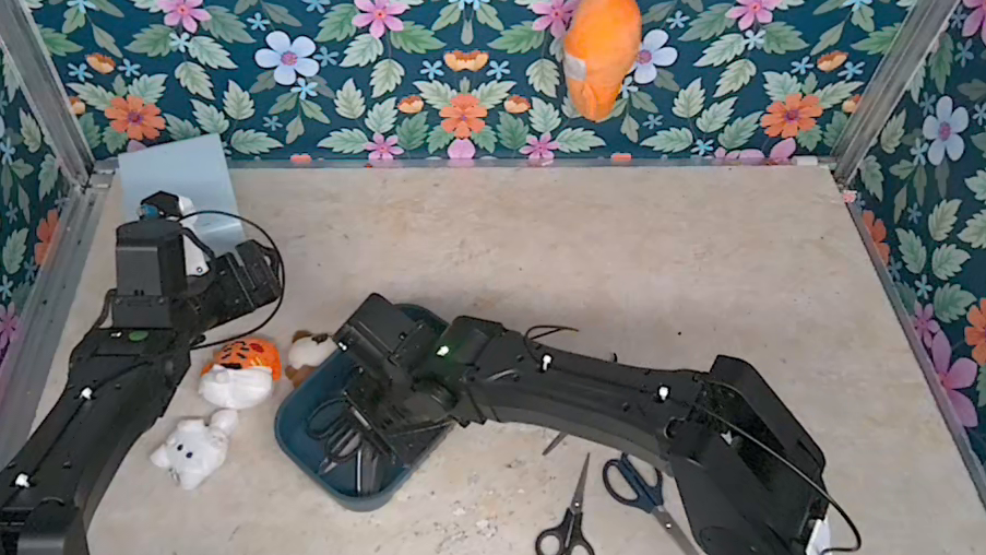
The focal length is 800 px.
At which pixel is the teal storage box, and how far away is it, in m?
(309, 394), 0.919 m
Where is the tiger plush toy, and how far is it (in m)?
(244, 373), 0.940 m
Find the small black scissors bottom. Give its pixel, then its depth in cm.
(569, 542), 86.6 cm
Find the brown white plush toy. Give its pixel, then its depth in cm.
(309, 352), 98.9 cm
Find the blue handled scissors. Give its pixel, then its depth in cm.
(638, 479), 90.8 cm
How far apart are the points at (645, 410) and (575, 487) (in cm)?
39.5
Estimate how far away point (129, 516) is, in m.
0.889
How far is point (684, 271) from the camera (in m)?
1.116
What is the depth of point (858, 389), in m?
0.992
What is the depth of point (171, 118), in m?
1.203
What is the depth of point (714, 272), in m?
1.111
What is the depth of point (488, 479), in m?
0.914
